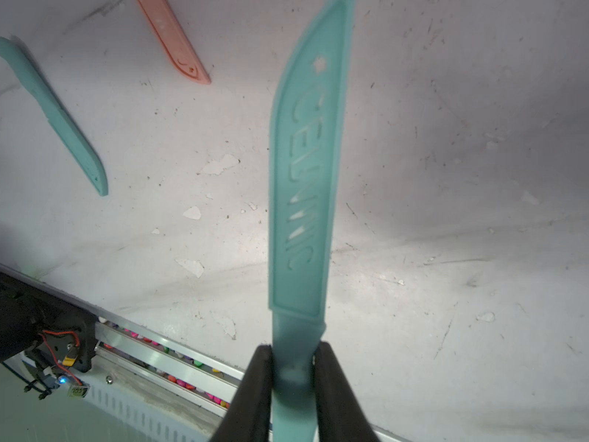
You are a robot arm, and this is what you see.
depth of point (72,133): 226 millimeters
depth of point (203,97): 189 millimeters
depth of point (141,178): 219 millimeters
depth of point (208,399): 250 millimeters
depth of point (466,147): 149 millimeters
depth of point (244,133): 185 millimeters
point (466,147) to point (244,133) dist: 146 millimeters
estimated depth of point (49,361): 315 millimeters
